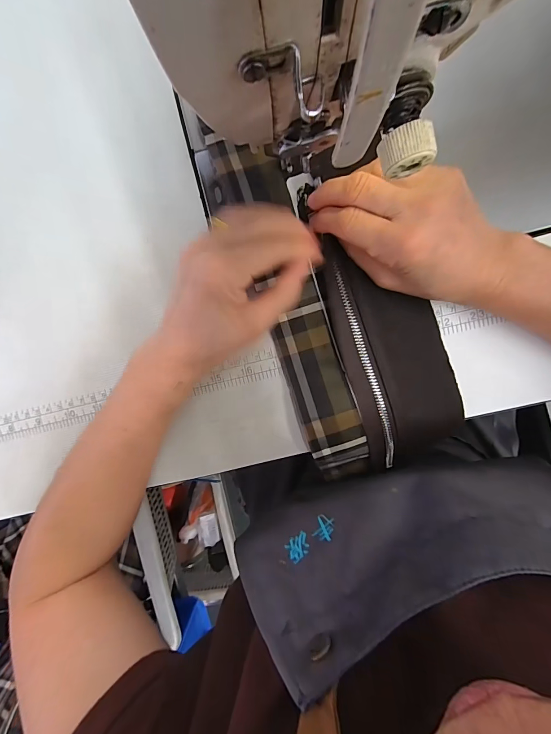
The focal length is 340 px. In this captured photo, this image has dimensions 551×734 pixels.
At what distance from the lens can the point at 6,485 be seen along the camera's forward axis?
0.30 metres

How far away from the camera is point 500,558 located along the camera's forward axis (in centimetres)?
15.8

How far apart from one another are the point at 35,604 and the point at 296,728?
18.4 cm

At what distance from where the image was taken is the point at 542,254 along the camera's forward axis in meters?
0.21

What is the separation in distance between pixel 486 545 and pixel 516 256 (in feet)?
0.56

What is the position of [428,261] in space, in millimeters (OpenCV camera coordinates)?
(87, -60, 195)

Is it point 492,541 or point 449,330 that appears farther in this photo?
point 449,330

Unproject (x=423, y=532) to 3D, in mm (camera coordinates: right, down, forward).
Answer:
(85, 95, 193)

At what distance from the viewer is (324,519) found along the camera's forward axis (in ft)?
0.75

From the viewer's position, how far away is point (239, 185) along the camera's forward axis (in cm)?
24.3

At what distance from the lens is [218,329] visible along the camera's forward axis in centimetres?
19.9

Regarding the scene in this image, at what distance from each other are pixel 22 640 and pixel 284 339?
268mm

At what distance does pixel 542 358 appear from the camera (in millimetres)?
251

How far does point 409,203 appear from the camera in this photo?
0.19 meters

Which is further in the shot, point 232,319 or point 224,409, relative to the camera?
point 224,409

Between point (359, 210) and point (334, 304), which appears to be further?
point (334, 304)

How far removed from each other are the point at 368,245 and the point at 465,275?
6.3 cm

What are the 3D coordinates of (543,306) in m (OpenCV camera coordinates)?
(0.165, -0.037, 0.211)

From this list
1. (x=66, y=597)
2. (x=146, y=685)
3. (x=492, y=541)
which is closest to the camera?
(x=492, y=541)

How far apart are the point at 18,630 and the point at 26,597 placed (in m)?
0.02

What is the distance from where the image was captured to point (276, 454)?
27.0 cm

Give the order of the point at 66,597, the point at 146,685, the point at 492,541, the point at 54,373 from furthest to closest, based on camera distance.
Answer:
the point at 54,373, the point at 66,597, the point at 146,685, the point at 492,541

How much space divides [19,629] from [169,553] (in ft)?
1.00
